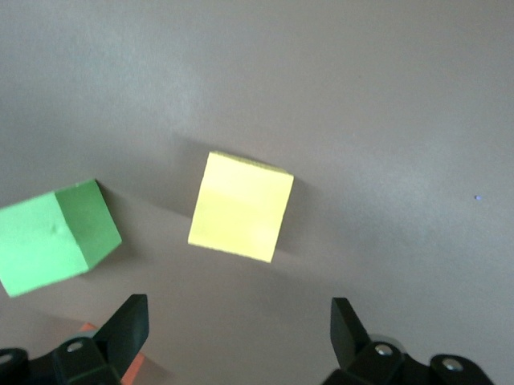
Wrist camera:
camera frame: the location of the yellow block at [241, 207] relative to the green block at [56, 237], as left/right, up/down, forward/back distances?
126 millimeters right, 20 millimeters up and 1 millimeter forward
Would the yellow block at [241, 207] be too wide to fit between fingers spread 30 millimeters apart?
yes
